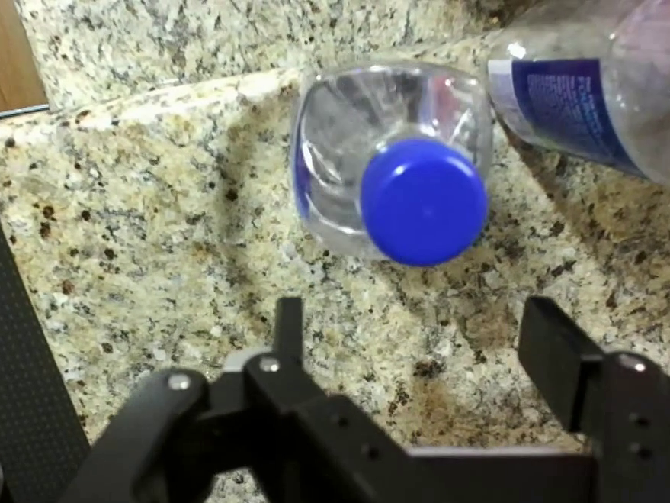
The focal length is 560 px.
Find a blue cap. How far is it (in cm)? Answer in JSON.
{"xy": [424, 195], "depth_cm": 13.0}
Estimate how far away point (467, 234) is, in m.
0.134
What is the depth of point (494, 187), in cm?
31.7
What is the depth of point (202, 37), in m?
0.388
